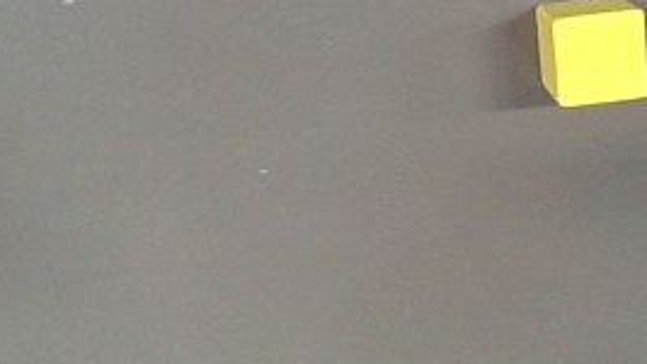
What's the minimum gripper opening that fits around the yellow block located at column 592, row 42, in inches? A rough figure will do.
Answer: The real-world width of the yellow block located at column 592, row 42 is close to 2 inches.
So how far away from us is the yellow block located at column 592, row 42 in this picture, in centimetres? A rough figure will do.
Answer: The distance between the lens and the yellow block located at column 592, row 42 is 50 centimetres.
